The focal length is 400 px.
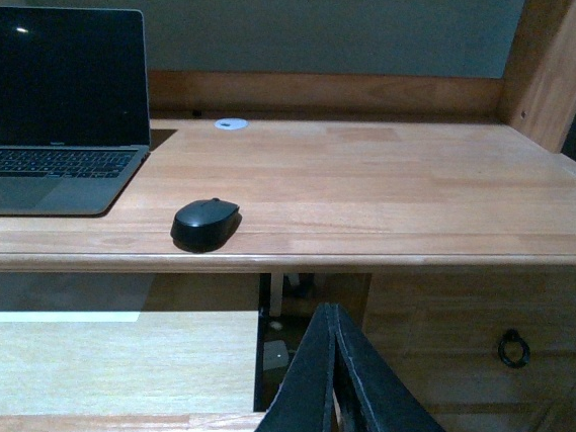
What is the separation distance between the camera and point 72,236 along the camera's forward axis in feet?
1.441

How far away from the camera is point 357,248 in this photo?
1.406 ft

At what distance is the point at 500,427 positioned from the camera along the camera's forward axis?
612 millimetres

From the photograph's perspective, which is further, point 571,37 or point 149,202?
point 571,37

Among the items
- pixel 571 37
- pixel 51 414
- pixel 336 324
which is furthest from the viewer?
pixel 571 37

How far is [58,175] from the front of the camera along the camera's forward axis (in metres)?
0.551

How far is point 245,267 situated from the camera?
0.418m

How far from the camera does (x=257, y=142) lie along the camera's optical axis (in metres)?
0.692

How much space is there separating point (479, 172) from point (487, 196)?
8.0 centimetres

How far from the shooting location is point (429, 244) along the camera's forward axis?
436 millimetres

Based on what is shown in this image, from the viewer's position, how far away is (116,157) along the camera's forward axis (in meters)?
0.607

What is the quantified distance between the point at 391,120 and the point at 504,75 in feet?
0.846

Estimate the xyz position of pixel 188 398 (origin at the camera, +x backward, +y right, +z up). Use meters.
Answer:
(-0.355, -0.089, -0.163)

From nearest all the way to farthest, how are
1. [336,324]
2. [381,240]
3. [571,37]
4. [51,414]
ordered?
1. [336,324]
2. [51,414]
3. [381,240]
4. [571,37]

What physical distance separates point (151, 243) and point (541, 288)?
44.2 centimetres

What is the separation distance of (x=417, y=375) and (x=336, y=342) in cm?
51.1

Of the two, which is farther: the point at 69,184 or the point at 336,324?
the point at 69,184

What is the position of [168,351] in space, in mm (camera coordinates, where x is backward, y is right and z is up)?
(-398, -119, -136)

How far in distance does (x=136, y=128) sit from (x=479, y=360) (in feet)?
1.978

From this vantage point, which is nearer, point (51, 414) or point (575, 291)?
point (51, 414)

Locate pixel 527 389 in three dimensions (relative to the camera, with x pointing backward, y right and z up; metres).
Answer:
(-0.560, 0.339, -0.245)

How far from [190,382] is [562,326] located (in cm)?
45.0

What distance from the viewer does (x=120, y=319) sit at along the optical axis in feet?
1.424
